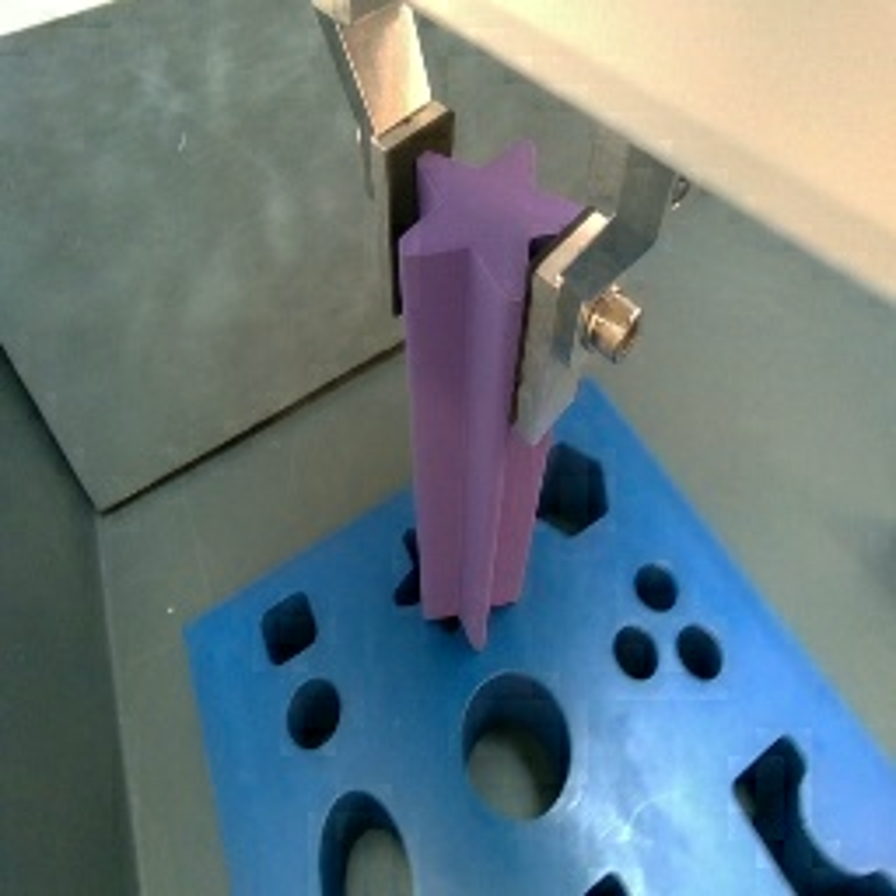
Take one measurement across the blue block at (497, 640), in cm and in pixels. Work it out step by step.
True size: about 26.3 cm
Edge pixels: (187, 640), (792, 640)
Size in pixels = 792 - 187 = 605 px
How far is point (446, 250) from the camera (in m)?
0.123
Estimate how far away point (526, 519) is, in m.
0.189
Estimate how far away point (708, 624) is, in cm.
23.5
